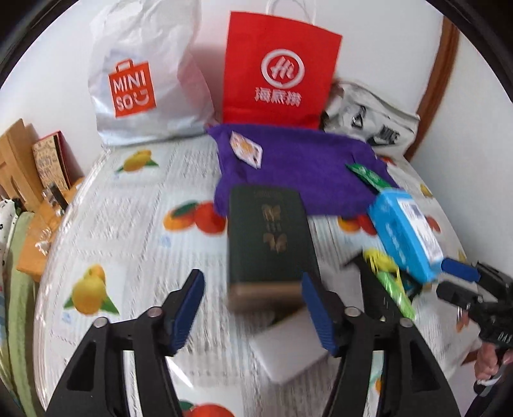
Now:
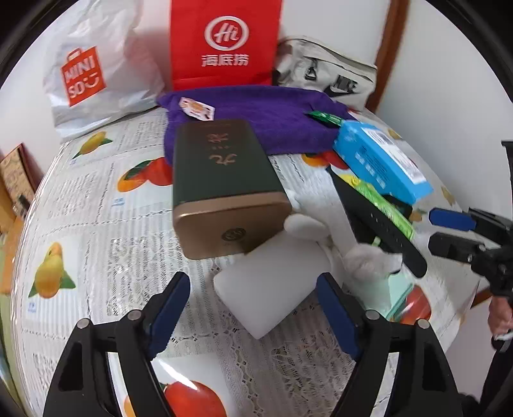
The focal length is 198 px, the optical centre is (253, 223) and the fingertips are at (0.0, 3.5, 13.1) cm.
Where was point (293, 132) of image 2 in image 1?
[335, 199]
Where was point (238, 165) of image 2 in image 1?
[288, 252]
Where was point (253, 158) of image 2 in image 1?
[301, 246]
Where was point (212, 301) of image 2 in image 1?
[244, 348]
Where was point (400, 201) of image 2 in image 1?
[414, 279]
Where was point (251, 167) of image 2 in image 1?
[299, 255]
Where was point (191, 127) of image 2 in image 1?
[246, 192]
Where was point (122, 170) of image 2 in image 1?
[169, 205]
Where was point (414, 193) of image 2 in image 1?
[427, 275]
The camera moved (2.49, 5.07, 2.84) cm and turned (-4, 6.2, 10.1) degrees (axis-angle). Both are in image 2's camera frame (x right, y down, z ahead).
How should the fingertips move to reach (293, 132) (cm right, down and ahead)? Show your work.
Match in image 1: (335, 199)
Lens distortion: too large to triangulate
Depth ≈ 23.5 cm
Right of the camera ≈ 5.2 cm
Down from the camera ≈ -11.8 cm
From the fingertips = (right, down, depth) - fingertips = (5.2, -11.8, 23.5) - (0.0, 3.5, 13.1) = (5.2, -15.3, 10.4) cm
Between the fingers? no
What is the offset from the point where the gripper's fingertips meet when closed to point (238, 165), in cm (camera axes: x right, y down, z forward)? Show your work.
Match in image 1: (288, 252)
Lens distortion: small
With the camera's turn undone = (288, 252) rotated by (4, -6.2, -10.1) degrees = (269, 233)
Shift in y = 233 - 165 = 68 px
Pixels from centre = 233 - 223 = 10 px
Depth = (focal length · move down - pixels from centre · move ahead) / shift = (198 · 5.07 - 10 · 2.84) / 68 = (1003.86 - 28.4) / 68 = 975.46 / 68 = 14.3 cm
Right of the camera = (x - centre x) · depth / focal length = (238 - 253) · 14.3 / 198 = -1.1 cm
Down from the camera = (y - centre y) · depth / focal length = (165 - 223) · 14.3 / 198 = -4.2 cm
From the fingertips = (right, down, depth) - fingertips = (-1.1, -4.2, 14.3) - (0.0, 3.5, 13.1) = (-1.1, -7.7, 1.2) cm
Between the fingers? no
